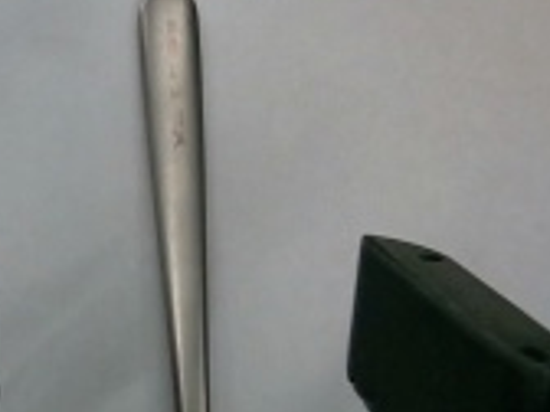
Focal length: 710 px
Determine whether pixel (211, 155) is positioned at a distance of less than 8 cm from the camera. Answer yes or no.
No.
depth of pixel (279, 318)
(in cm) Roughly is fine.
15
Distance of pixel (122, 344) from camera < 7 cm? Answer yes or no.
No.
What distance is there between pixel (279, 318) and pixel (204, 31)? (in cm) Roughly is fine.
7
Tell me the distance between the camera and pixel (430, 76). (in cm) Roughly is fine.
17
What depth would a depth sensor at the camera report for pixel (279, 374)? (in cm) Roughly is fine.
15
For this image, determine the depth of pixel (204, 31). (in cm) Roughly is fine.
16
